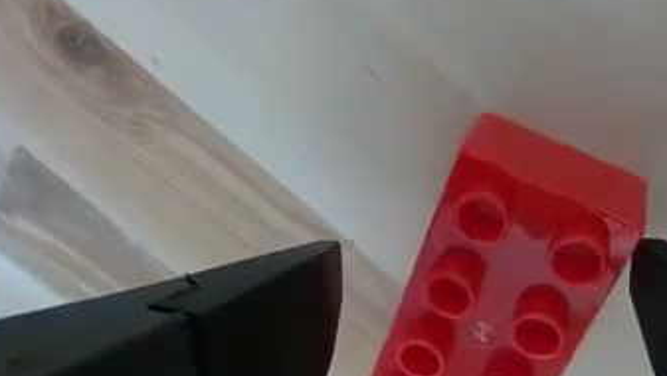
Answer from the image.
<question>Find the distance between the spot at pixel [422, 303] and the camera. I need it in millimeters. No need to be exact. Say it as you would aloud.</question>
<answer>one hundred eleven millimetres</answer>
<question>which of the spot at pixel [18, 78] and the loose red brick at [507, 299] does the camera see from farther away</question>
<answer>the spot at pixel [18, 78]</answer>
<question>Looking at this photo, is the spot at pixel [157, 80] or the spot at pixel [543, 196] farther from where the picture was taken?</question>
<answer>the spot at pixel [157, 80]</answer>
